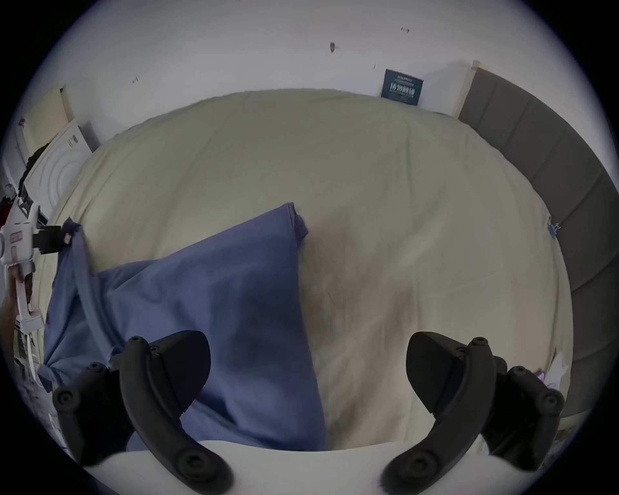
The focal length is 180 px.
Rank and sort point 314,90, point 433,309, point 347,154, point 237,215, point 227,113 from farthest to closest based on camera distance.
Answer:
point 314,90 > point 227,113 > point 347,154 > point 237,215 > point 433,309

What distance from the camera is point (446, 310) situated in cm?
12.1

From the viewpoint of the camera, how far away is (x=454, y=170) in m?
0.220

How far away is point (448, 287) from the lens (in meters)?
0.131

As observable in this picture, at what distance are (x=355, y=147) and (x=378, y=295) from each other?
204 millimetres

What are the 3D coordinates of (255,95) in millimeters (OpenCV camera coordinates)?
(-171, -476, 428)

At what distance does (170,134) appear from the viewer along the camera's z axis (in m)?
0.296

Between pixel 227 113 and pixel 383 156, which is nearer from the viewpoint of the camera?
pixel 383 156

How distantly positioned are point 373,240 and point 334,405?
0.133m

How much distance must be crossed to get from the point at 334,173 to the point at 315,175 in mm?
22

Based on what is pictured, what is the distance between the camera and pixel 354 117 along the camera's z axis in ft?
0.984

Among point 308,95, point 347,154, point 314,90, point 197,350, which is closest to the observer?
point 197,350

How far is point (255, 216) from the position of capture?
163mm

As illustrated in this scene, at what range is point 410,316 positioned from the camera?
12.1cm

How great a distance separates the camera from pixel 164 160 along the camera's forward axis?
0.230m

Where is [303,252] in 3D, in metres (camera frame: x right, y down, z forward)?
(-0.005, 0.004, 0.146)

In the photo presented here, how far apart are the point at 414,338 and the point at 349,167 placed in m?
0.190

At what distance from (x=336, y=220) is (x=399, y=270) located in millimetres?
70

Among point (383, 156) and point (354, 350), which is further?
point (383, 156)

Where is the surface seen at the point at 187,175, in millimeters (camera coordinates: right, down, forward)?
(-166, -98, 200)

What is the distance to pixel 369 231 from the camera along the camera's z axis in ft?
0.515

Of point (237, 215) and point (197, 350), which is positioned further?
point (237, 215)

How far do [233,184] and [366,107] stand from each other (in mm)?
397
